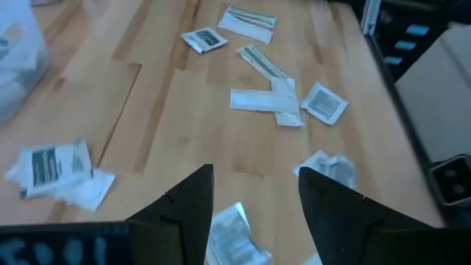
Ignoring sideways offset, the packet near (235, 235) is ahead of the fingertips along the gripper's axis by 72 mm.
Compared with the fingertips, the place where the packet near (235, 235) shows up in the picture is lower.
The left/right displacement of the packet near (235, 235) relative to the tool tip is 13 mm to the left.
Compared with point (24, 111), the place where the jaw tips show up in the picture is lower.
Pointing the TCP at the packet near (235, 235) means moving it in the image down.
